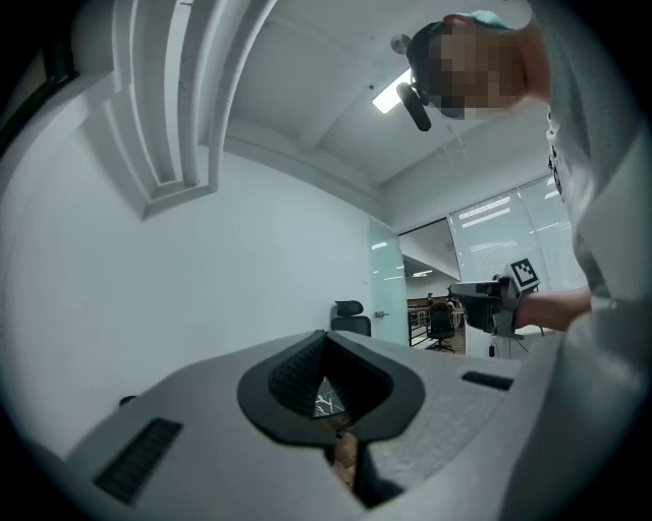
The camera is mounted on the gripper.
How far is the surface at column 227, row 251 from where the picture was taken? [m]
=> 1.11
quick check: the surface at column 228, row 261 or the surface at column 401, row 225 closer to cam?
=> surface at column 228, row 261
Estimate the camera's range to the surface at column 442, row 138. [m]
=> 1.77
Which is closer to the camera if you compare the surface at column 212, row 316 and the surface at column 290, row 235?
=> surface at column 212, row 316
